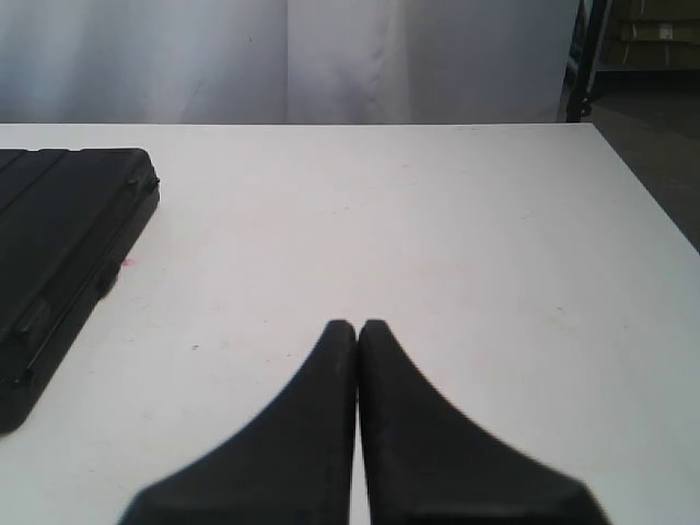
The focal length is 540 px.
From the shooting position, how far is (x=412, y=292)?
0.408 metres

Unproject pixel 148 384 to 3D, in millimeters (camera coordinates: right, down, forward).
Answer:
(-125, 91, 339)

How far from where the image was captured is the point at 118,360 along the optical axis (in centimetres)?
35.7

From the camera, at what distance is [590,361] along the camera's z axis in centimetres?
35.0

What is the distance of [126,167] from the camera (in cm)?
46.1

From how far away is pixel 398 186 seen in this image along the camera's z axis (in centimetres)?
54.3

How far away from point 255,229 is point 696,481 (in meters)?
0.359

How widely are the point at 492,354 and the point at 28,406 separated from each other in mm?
284

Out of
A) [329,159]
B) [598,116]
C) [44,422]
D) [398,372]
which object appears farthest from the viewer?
[598,116]

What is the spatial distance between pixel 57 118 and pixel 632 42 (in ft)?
8.355

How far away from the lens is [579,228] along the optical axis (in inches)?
18.77

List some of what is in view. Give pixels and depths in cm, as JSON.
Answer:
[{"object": "black stand", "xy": [585, 56], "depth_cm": 82.8}, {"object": "case", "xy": [56, 229], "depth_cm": 38.3}]

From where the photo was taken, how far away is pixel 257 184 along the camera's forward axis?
1.808 feet

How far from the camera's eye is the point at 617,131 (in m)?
2.291

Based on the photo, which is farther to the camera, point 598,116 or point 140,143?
point 598,116

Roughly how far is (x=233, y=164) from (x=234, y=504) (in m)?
0.559

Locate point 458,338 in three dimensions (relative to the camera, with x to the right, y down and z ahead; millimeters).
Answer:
(75, 67, 368)

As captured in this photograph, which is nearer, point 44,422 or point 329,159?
point 44,422
